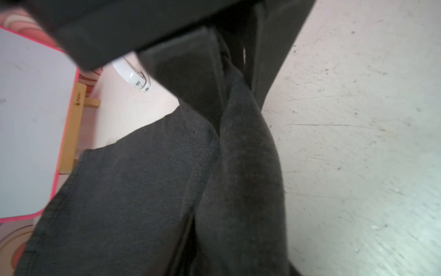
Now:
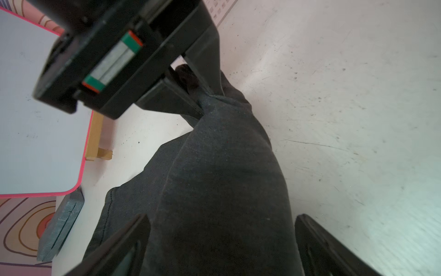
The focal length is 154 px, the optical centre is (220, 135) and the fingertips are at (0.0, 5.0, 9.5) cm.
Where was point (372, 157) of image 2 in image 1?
[405, 131]
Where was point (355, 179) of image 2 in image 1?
[386, 163]
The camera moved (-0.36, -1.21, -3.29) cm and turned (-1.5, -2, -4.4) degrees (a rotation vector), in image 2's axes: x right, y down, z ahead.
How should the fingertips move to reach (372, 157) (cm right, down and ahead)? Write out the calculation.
Match in image 1: (405, 131)
Lens distortion: small
Corrected for the turn = (405, 131) rotated by (1.5, 2, 4.4) degrees = (419, 142)
Disparity in x = 419 − 372 = 47 px
Pixels from centre = 419 − 220 = 199 px
Depth = (focal length × move right − pixels from centre × move ahead) ÷ disparity = (154 × (-0.36) − 199 × (-3.29)) ÷ 47 = (-55.44 − (-654.71)) ÷ 47 = 599.27 ÷ 47 = 12.8 cm
Right of the camera = (x − centre x) × depth ÷ focal length = (372 − 220) × 12.8 ÷ 154 = 12.6 cm
Down from the camera = (y − centre y) × depth ÷ focal length = (157 − 135) × 12.8 ÷ 154 = 1.8 cm
From the fingertips = (right, down, depth) − fingertips = (12.6, 1.8, 12.8) − (0.0, 5.0, 9.5) = (12.6, -3.2, 3.3) cm
Between the fingers? no
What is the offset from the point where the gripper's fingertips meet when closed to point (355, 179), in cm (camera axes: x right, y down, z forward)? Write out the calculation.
Match in image 1: (386, 163)
Lens distortion: small
Corrected for the turn = (386, 163) rotated by (1.5, 2, 4.4) degrees = (394, 173)
Disparity in x = 394 − 355 = 39 px
Pixels from centre = 394 − 220 = 174 px
Depth = (focal length × move right − pixels from centre × move ahead) ÷ disparity = (154 × (-0.36) − 174 × (-3.29)) ÷ 39 = (-55.44 − (-572.46)) ÷ 39 = 517.02 ÷ 39 = 13.3 cm
Right of the camera ≈ 11.7 cm
Down from the camera ≈ 3.6 cm
From the fingertips = (right, down, depth) − fingertips = (11.7, 3.6, 13.3) − (0.0, 5.0, 9.5) = (11.7, -1.4, 3.8) cm
Between the fingers? no
